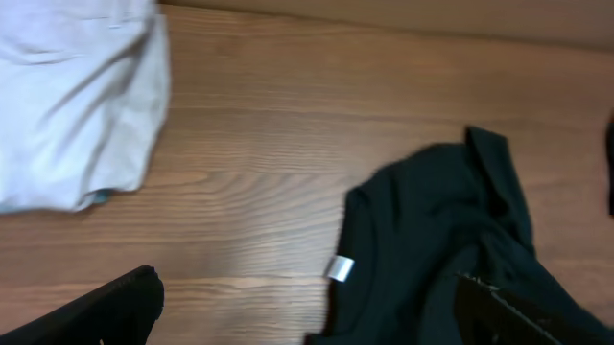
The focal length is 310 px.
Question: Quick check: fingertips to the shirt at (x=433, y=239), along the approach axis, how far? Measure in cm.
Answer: 24.9 cm.

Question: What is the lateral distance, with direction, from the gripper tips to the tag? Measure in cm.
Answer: 3.9 cm to the right.

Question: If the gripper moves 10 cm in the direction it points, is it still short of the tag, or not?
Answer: Yes.

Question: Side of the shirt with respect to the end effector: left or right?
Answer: Right.

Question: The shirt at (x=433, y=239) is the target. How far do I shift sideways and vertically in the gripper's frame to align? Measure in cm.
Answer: 16.0 cm to the right; 17.8 cm down.

